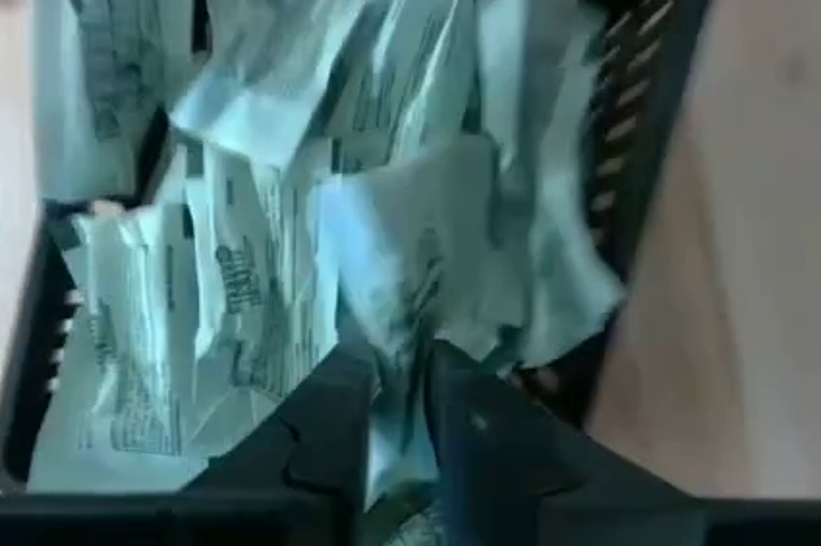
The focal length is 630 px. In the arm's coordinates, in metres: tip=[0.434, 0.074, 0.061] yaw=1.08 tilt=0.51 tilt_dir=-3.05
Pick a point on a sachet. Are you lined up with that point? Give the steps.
Sachet: at (404, 278)
Spot straight below the gripper: (404, 373)
Error right in the picture ≈ 0.001 m
Error up in the picture ≈ 0.017 m
Picture right, in the arm's axes = (cos(yaw), sin(yaw)) = (cos(1.08), sin(1.08)) = (0.471, 0.882)
Picture up, in the arm's axes = (-sin(yaw), cos(yaw)) = (-0.882, 0.471)
Move = error right × picture right + error up × picture up = 0.001 × (0.471, 0.882) + 0.017 × (-0.882, 0.471) = (-0.015, 0.009) m
Target = tip + move = (0.434, 0.074) + (-0.015, 0.009) = (0.419, 0.083) m
Length of the move = √((-0.015)² + 0.009²) = 0.017 m
Lined up (within 0.02 m)? 0.017 < 0.02, so yes
